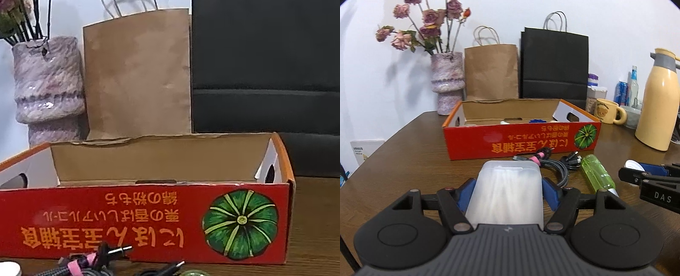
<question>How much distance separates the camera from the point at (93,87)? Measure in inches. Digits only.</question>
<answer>27.0</answer>
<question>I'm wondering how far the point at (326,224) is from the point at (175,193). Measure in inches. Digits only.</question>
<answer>6.8</answer>
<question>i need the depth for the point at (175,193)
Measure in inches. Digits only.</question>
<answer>11.4</answer>
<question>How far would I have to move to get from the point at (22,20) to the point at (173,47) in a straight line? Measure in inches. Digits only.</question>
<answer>10.9</answer>
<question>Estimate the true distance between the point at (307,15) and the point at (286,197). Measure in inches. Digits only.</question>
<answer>13.2</answer>
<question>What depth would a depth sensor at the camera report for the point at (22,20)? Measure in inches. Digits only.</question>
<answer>24.9</answer>
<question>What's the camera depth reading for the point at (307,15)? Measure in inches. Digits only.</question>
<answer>19.6</answer>
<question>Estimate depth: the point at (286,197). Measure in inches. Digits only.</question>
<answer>10.8</answer>
